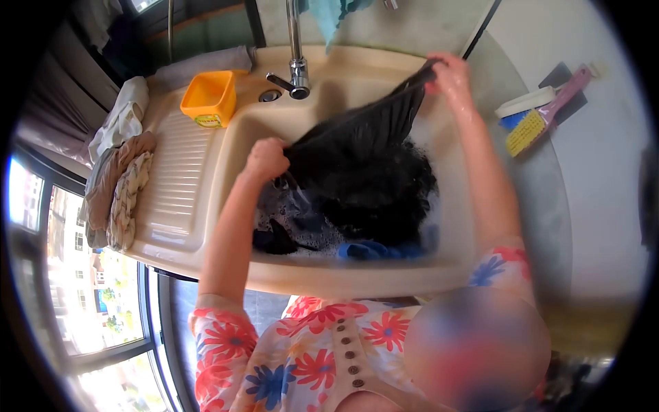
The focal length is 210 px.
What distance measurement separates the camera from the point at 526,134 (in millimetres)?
209

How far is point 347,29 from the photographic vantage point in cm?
41.8

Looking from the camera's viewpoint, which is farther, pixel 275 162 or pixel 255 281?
pixel 255 281

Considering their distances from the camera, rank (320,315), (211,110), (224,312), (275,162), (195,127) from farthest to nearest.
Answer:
(195,127) > (211,110) > (275,162) > (320,315) > (224,312)

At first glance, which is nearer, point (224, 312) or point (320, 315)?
point (224, 312)

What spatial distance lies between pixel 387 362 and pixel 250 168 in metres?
0.331

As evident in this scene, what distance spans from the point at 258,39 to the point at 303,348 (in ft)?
2.269

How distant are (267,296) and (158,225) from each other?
2.866ft

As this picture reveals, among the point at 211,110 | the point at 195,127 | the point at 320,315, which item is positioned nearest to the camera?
the point at 320,315

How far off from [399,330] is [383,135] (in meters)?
0.355

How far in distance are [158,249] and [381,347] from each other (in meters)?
0.488

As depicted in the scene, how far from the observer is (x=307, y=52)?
0.482 m

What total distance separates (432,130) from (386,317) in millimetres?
540

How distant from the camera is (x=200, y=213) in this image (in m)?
0.397

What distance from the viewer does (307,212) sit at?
0.524 m

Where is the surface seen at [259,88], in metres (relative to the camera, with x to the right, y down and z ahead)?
(-0.206, -0.310, 0.509)

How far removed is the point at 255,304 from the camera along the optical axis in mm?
1084

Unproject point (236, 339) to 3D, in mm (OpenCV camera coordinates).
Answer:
(-113, 165, 188)

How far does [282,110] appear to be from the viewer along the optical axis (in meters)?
0.460

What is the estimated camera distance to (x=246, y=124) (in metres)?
0.460

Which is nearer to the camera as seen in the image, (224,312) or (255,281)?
(224,312)

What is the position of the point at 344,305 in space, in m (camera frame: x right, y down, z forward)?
(0.017, 0.172, 0.311)

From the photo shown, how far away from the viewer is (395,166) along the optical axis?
0.528m
